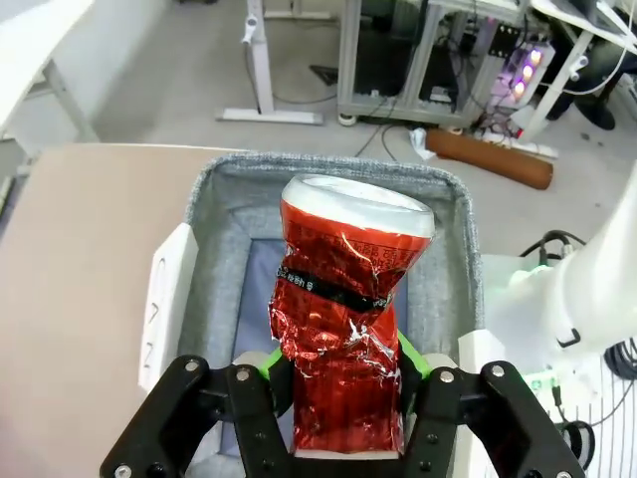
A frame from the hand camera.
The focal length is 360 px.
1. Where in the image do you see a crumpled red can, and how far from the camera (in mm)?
(343,329), 120 millimetres
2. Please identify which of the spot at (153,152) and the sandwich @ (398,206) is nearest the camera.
Not found.
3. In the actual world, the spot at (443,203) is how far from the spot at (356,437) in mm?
Around 233 millimetres.
